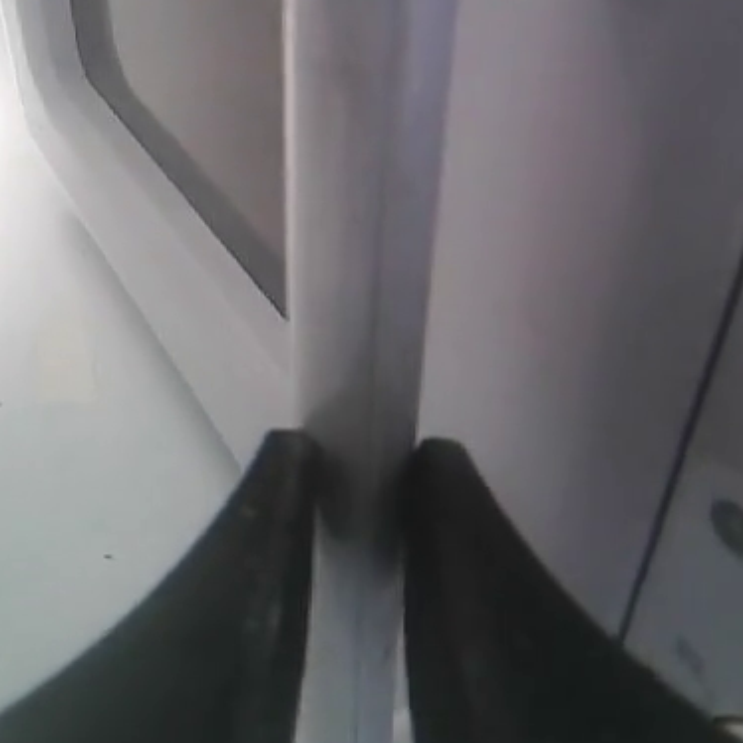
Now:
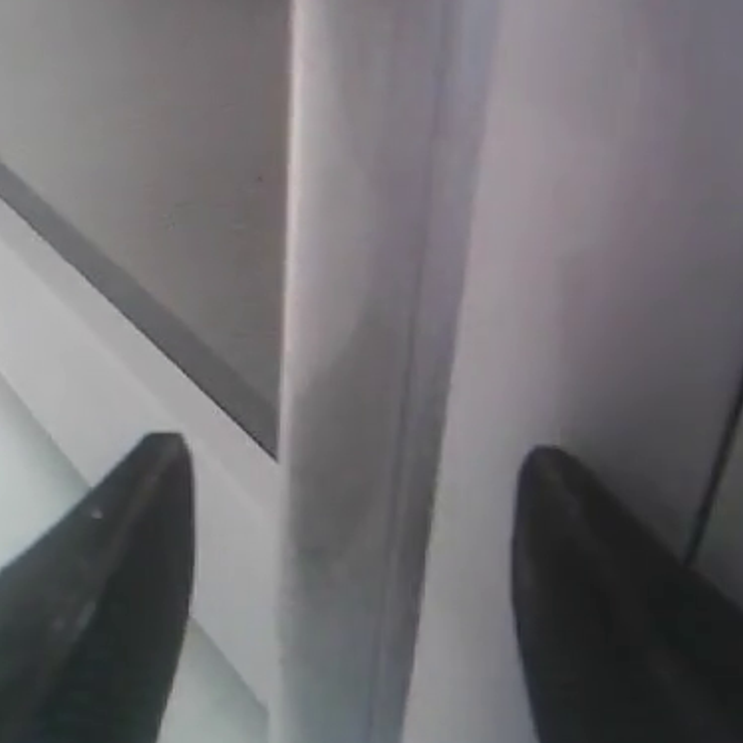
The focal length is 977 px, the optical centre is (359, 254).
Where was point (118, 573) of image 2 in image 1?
on the gripper
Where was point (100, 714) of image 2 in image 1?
on the gripper
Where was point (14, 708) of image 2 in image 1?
on the gripper
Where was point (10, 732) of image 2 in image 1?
on the gripper
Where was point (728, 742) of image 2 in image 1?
on the gripper
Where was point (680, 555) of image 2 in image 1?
on the gripper
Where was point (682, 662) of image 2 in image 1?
on the gripper
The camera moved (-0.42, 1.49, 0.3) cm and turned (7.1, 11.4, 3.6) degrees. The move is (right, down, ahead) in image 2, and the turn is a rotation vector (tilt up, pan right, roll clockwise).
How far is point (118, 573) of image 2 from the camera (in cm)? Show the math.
Same point in image 1: it moves with the camera, so can't triangulate
Depth by eye ≈ 8.5 cm
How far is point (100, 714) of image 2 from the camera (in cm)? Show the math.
Same point in image 1: it moves with the camera, so can't triangulate
Depth by eye ≈ 8.1 cm
